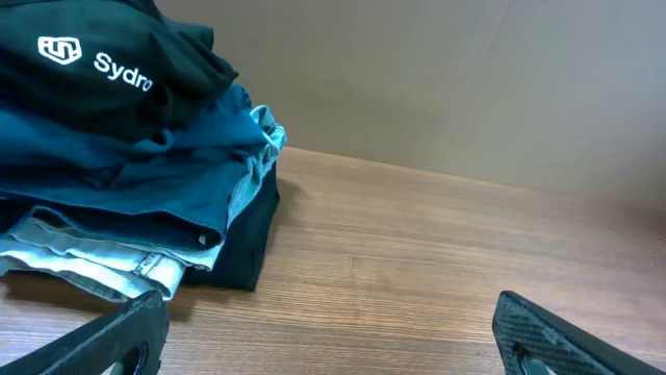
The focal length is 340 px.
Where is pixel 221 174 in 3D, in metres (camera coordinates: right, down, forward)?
(-0.103, -0.013, 0.309)

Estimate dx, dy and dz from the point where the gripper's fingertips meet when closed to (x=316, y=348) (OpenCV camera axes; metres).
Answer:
(-0.013, 0.099, 0.183)

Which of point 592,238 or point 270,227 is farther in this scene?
point 592,238

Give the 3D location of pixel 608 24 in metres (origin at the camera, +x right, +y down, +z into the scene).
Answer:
(0.432, -0.258, 0.526)

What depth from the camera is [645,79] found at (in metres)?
0.578

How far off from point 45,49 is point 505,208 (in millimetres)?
620

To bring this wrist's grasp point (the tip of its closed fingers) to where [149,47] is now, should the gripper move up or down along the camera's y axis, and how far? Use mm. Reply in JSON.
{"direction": "up", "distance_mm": 133}

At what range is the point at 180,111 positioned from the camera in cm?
28.2

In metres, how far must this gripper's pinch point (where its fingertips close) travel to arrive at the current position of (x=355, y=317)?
0.238

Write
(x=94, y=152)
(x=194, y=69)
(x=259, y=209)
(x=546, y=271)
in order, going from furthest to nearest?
(x=546, y=271)
(x=259, y=209)
(x=194, y=69)
(x=94, y=152)

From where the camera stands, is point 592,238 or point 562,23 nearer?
point 562,23

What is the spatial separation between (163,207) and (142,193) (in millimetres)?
24

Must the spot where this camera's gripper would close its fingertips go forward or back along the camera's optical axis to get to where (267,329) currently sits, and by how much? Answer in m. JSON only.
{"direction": "forward", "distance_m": 0.189}

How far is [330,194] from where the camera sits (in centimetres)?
50.3

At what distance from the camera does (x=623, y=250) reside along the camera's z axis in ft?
1.791

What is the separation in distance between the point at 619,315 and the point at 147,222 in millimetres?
521

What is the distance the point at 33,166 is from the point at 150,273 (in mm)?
108

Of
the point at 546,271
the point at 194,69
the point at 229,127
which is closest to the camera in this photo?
the point at 194,69

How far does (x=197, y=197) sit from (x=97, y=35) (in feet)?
0.421

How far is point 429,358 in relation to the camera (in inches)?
11.51

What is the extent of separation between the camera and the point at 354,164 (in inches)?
24.18

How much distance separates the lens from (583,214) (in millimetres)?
641

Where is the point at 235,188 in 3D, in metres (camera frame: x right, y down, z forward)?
(-0.095, 0.000, 0.329)

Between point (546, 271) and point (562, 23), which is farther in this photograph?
point (562, 23)

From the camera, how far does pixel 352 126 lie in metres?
0.605

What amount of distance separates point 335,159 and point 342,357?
1.260 ft

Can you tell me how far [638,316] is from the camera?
0.408 m
